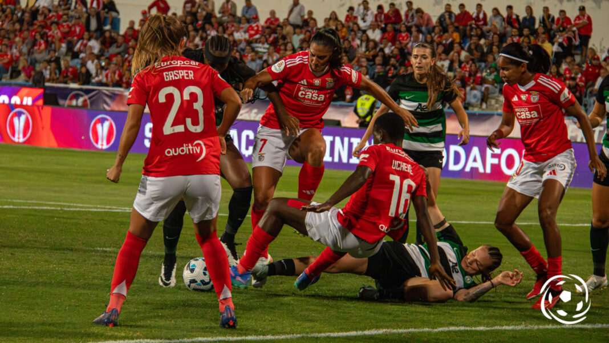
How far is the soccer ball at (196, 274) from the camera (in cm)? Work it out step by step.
Edge pixels: (198, 257), (198, 290)
Real size: about 27.5 cm
Size in the image = 290 - 257 = 33 px
Focal length: about 1510 px
Depth = focal length * real size / size in the image = 1510 * 27.5 / 33 = 1258.3 cm
